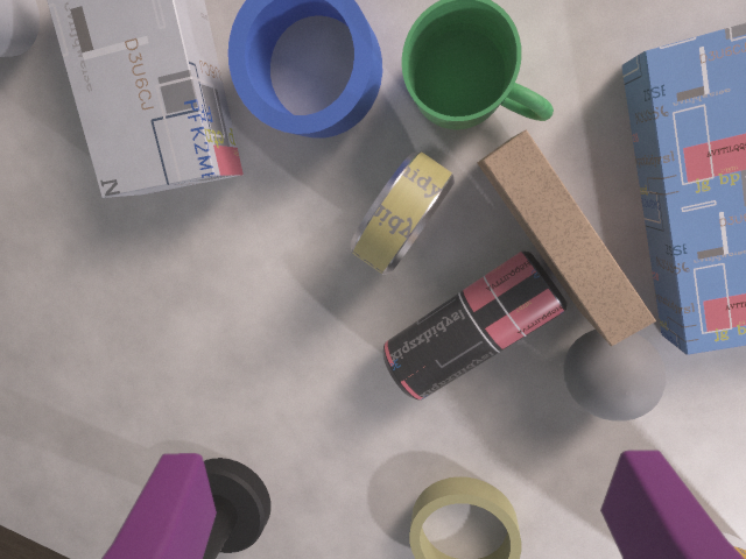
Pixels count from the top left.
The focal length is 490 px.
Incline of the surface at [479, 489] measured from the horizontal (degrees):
90
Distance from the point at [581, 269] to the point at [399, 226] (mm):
114
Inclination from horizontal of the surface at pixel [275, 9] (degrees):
90
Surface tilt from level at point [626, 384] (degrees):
10
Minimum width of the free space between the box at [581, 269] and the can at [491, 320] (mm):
5
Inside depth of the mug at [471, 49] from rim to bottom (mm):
63
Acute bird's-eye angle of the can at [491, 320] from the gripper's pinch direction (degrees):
37
